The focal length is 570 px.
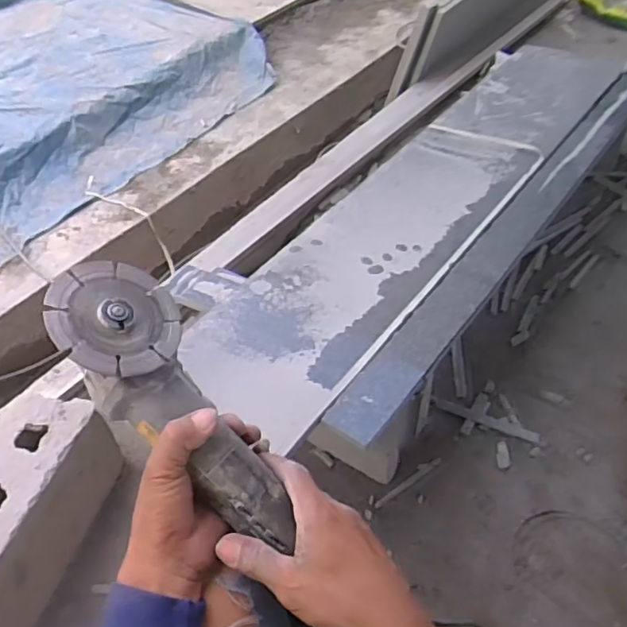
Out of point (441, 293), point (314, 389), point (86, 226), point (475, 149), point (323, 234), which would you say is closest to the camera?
point (314, 389)

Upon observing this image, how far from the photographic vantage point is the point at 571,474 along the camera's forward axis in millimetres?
984

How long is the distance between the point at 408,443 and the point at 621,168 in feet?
3.57

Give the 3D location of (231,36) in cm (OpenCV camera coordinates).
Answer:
(-32.3, -107.9, 226.2)

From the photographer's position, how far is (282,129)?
1944 mm

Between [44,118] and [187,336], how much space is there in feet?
4.24

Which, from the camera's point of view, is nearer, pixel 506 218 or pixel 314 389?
pixel 314 389

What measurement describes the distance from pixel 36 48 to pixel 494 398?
213.7 centimetres

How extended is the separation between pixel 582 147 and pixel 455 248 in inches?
18.64

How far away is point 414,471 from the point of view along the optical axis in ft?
3.18

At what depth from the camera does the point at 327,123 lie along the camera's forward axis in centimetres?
225.2

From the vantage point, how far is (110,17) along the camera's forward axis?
2354 mm

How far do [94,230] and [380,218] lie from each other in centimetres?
85.4

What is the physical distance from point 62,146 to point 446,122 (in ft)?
3.81

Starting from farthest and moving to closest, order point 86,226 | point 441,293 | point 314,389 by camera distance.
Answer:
point 86,226
point 441,293
point 314,389

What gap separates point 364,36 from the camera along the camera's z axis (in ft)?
7.87

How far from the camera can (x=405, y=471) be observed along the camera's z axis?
0.95 m

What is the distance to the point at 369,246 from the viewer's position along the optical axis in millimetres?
1056

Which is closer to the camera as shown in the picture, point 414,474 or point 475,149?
point 414,474

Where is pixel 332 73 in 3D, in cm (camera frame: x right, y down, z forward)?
(6.7, -90.0, 220.6)

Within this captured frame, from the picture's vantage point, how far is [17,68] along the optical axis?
2.05 metres

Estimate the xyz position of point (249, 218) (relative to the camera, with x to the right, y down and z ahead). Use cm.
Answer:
(-16.8, -24.8, 149.8)

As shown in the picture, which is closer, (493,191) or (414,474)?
(414,474)
